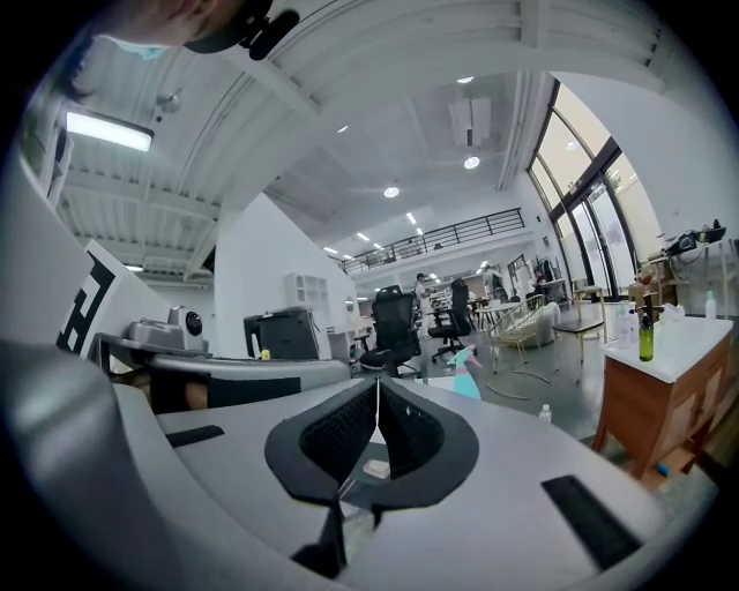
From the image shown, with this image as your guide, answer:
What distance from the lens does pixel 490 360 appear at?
5.816 feet

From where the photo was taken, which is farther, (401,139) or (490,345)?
(401,139)

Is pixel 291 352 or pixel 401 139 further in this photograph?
pixel 401 139

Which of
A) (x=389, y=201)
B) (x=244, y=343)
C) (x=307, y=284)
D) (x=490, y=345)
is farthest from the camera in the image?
(x=389, y=201)

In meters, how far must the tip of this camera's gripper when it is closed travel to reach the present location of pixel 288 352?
1.821

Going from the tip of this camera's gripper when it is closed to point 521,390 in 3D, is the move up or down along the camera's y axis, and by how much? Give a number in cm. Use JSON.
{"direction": "down", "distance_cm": 69.5}

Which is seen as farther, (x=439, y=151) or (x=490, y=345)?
(x=439, y=151)

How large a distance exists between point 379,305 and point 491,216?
18.297 feet

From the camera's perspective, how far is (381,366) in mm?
1414

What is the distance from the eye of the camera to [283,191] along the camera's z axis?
17.042 ft

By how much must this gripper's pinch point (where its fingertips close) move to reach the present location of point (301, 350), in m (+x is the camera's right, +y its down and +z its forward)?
(-0.765, 0.533, 1.588)

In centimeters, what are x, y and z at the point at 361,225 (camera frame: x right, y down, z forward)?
(-60.3, -297.6, 725.0)

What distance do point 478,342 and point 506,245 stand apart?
395.6 centimetres

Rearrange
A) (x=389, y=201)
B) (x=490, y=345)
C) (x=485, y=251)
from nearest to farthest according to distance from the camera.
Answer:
(x=490, y=345) → (x=485, y=251) → (x=389, y=201)

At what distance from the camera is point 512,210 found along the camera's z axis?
4.614 m

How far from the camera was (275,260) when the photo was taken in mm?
2903

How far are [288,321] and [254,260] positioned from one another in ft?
5.050

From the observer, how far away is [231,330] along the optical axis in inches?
57.55

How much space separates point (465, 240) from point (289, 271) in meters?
5.380

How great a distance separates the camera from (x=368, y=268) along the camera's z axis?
6668 mm

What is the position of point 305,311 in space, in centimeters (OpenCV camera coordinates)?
(-79.6, 19.1, 188.5)

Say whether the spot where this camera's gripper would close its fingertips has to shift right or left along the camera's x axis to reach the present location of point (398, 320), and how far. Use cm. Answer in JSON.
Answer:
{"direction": "right", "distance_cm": 24.8}

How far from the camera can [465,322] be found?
206.5cm

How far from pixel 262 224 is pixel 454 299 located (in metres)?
3.470

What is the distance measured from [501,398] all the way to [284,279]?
11.475 feet

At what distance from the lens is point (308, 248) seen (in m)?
3.913

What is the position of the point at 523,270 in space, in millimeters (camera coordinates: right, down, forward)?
(4920, -787, 4774)
